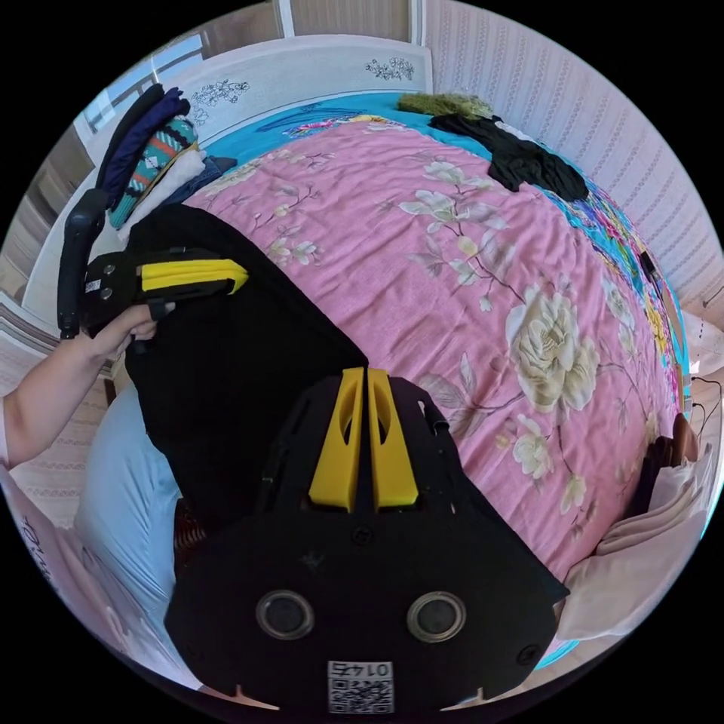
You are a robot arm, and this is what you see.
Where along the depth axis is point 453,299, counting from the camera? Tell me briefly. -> About 27.0 cm from the camera.
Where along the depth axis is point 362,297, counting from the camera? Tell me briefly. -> About 26.7 cm from the camera.
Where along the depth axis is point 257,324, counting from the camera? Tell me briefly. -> About 24.3 cm from the camera.
